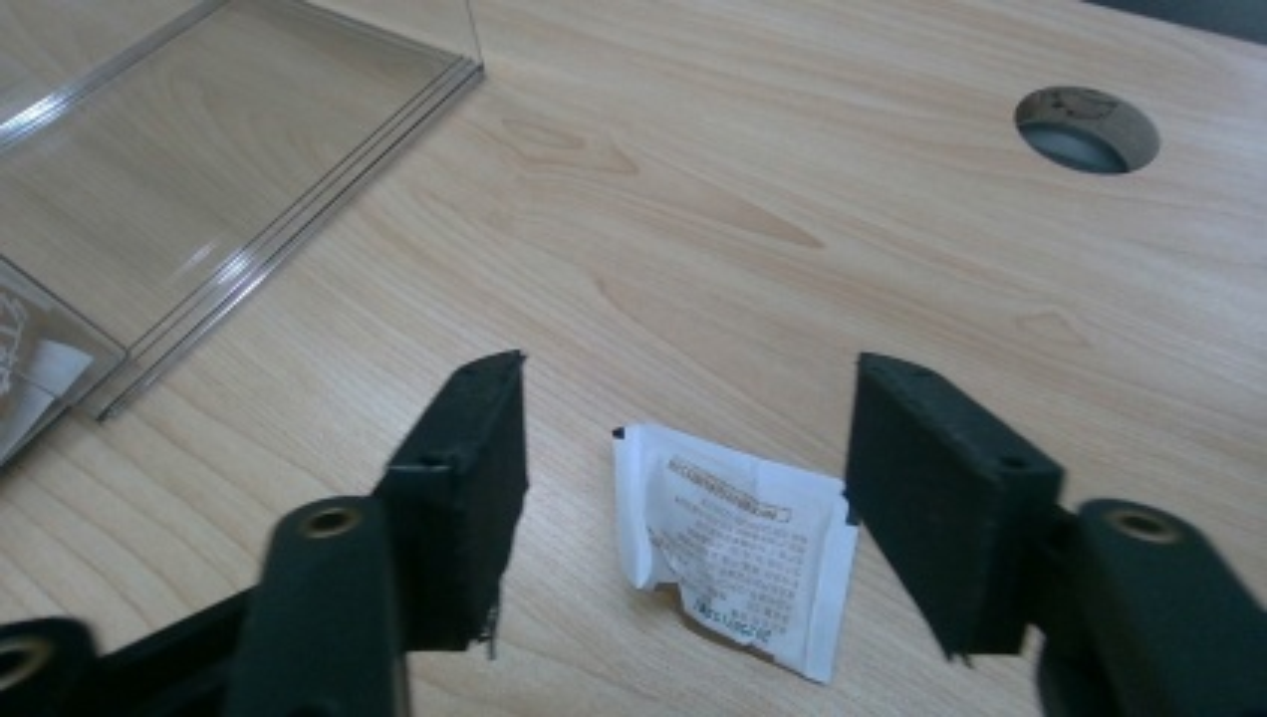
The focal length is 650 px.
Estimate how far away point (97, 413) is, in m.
0.189
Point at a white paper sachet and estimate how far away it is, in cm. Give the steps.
Pixel: (736, 530)
Endpoints: (618, 518), (848, 586)
Size in pixels = √((848 − 618)² + (586 − 518)²) = 240 px
True size ≈ 5.9 cm
Distance = focal length × true size ÷ size in pixels = 650 × 5.9 ÷ 240 = 16.0 cm
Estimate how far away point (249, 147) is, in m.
0.254
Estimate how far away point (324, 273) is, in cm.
21.9
